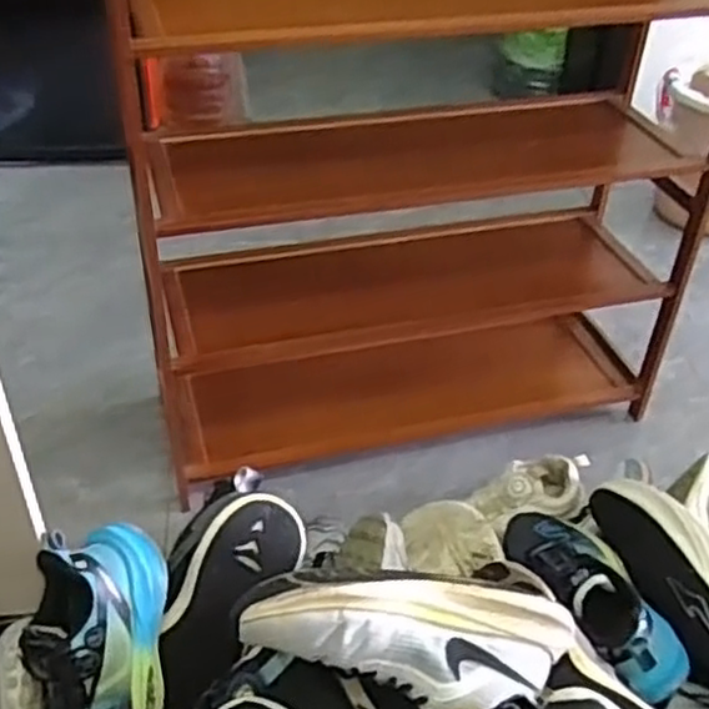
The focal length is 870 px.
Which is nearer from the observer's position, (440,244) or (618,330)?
(440,244)

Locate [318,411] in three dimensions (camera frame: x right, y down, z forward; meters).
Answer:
(-0.051, 0.081, 1.240)

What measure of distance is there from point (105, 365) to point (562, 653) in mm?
799

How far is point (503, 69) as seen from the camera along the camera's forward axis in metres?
2.030

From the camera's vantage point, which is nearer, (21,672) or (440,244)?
(21,672)

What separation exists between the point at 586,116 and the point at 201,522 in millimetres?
697

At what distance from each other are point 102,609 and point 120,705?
0.085 metres

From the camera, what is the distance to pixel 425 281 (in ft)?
4.041

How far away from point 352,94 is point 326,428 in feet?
2.806

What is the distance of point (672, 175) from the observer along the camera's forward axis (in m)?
1.060

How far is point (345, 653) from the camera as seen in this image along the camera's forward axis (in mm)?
662

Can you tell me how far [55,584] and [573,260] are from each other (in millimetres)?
774

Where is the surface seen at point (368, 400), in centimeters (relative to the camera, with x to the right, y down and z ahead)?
(2.1, 6.6, 125.5)

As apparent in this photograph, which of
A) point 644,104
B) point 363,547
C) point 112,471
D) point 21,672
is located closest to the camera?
point 21,672

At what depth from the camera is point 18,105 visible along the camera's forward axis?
5.730 feet

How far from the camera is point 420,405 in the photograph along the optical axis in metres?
1.260

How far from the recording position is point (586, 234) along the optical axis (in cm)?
119.7

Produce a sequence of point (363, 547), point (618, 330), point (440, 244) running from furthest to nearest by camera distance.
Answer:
point (618, 330) → point (440, 244) → point (363, 547)

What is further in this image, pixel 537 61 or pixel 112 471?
pixel 537 61

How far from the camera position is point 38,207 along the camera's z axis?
5.371 feet

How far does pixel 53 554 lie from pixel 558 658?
1.453ft

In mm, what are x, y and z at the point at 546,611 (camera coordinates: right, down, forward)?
(158, 211, 717)

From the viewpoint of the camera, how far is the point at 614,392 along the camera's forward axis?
4.038 feet
